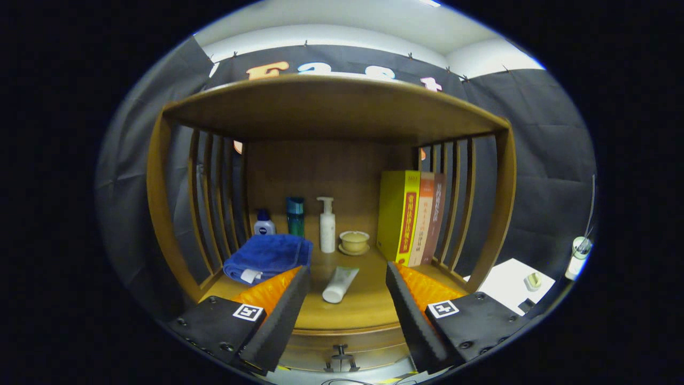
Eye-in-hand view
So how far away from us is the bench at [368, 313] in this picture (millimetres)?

255 millimetres.

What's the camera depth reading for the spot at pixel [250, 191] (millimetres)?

503 millimetres.

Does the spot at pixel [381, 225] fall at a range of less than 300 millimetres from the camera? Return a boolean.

False

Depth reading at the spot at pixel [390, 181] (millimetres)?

466 millimetres.

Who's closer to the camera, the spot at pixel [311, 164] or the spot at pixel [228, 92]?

The spot at pixel [228, 92].

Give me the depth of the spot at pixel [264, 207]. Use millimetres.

517 millimetres.

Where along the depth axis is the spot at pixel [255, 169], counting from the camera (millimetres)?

495 millimetres.

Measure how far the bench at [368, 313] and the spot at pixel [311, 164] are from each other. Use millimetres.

473 millimetres.

